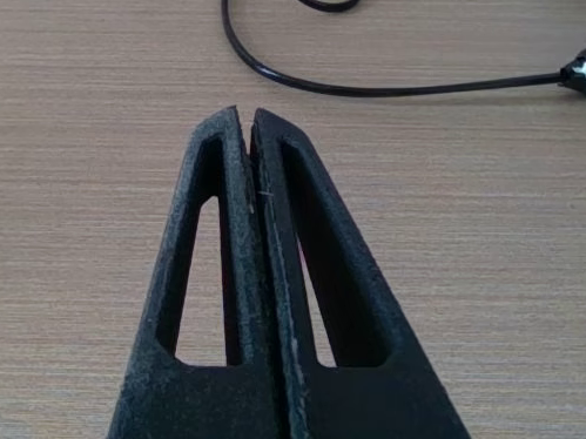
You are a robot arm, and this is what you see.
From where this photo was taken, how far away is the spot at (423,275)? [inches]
about 10.7 inches
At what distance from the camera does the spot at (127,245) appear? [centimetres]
about 26.4 centimetres
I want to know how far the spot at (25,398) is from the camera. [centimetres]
about 22.3 centimetres
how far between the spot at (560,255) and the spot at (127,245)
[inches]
about 6.0 inches
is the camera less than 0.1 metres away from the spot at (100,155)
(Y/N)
N
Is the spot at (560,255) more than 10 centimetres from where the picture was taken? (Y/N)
Y
